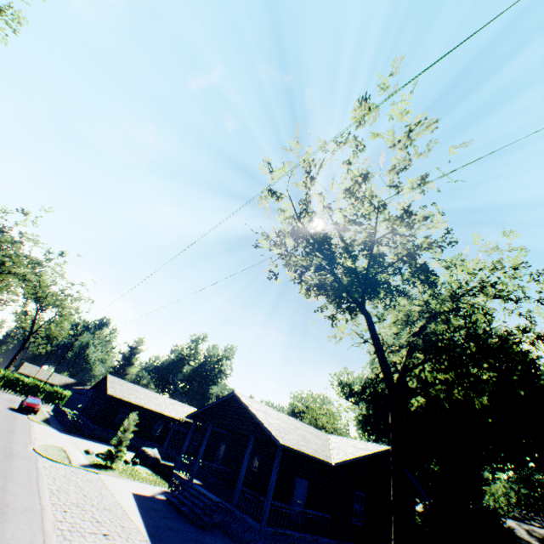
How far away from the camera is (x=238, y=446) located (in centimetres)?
2350

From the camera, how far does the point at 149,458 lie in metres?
24.9

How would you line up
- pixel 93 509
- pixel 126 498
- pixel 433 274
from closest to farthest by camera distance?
pixel 433 274, pixel 93 509, pixel 126 498

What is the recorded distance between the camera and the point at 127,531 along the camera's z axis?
10289 millimetres

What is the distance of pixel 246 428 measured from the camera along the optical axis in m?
16.9

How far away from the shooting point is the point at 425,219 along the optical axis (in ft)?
37.6

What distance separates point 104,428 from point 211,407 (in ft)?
69.1

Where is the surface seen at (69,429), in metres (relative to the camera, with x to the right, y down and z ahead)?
(-22.66, 17.63, 30.41)

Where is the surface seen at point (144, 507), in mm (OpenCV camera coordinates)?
(-6467, 11881, 13750)

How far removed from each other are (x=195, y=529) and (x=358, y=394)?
28460 millimetres

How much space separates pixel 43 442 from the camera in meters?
19.9

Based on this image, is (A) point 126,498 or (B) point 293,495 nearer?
(A) point 126,498

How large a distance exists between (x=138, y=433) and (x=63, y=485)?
2547 cm

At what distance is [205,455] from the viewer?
26.0 metres

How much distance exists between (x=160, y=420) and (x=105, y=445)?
8.99m

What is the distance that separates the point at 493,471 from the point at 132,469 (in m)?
45.8

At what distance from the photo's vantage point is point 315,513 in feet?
48.4

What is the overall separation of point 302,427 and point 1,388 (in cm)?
6171

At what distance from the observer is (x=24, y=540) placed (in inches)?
300

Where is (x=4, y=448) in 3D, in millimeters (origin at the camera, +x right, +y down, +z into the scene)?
(-15080, 9949, 15344)

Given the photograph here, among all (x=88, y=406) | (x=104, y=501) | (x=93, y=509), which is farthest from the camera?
(x=88, y=406)

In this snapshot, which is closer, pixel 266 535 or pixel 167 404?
pixel 266 535

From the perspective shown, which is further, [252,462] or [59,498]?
[252,462]
